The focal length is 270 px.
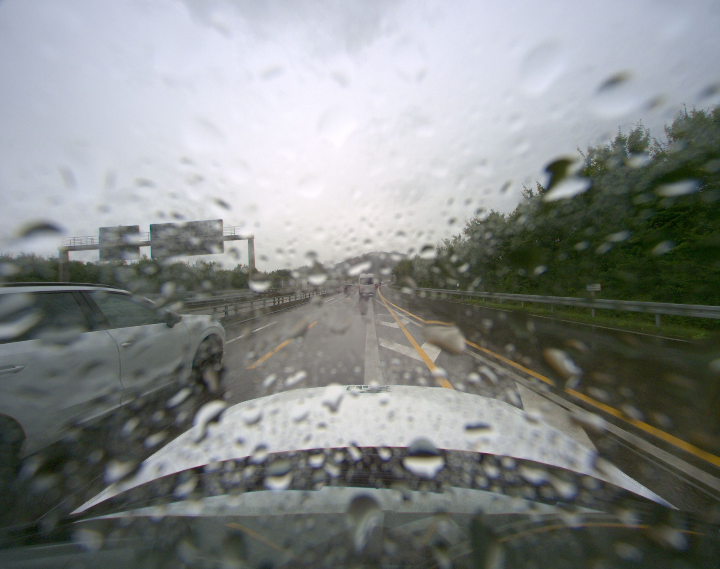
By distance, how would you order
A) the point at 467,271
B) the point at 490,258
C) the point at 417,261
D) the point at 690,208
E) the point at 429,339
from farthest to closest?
1. the point at 417,261
2. the point at 467,271
3. the point at 490,258
4. the point at 690,208
5. the point at 429,339

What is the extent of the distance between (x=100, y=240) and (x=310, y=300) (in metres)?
31.6

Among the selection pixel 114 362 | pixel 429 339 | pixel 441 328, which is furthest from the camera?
pixel 441 328

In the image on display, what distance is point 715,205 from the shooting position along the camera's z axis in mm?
11006

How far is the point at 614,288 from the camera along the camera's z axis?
1332cm

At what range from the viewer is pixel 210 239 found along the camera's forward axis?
106 ft

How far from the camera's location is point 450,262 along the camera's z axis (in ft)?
108

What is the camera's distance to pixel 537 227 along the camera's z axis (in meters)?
15.8

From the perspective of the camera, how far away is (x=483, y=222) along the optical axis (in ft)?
78.2

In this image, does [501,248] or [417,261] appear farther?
[417,261]

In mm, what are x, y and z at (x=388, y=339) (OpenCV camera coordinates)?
(634, 1523, 7290)

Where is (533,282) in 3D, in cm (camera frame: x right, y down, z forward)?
(1178, -4, 1886)

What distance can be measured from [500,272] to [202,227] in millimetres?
34021

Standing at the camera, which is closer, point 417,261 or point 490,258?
point 490,258

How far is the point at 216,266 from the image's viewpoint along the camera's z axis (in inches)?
2661

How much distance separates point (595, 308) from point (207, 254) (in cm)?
3721

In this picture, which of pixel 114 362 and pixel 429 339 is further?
pixel 429 339

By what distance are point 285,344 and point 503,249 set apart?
20442 mm

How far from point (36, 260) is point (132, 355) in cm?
4754

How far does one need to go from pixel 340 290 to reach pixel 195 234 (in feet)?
71.9

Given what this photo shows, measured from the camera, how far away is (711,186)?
987cm

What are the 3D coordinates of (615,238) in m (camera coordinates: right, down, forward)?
(11.23, -1.97, 12.05)

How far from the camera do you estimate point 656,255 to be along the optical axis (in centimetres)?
1065
